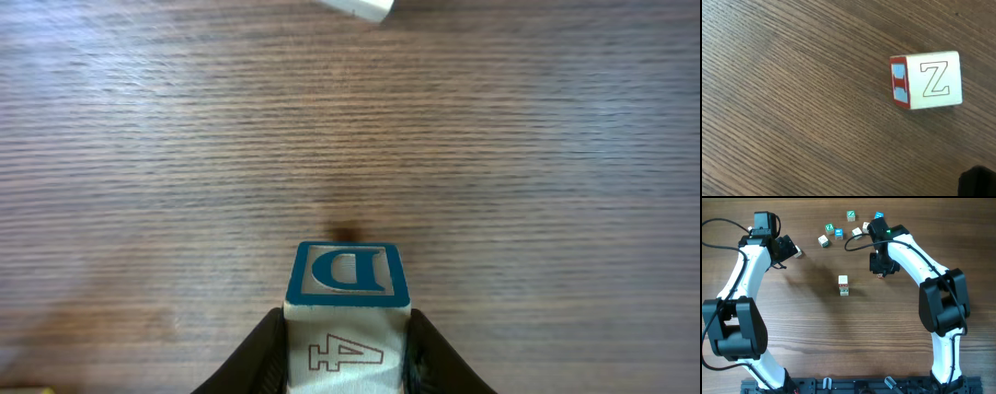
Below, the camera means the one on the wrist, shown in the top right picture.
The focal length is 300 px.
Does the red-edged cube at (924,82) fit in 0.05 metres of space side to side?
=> yes
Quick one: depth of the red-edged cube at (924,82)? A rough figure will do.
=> about 0.16 metres
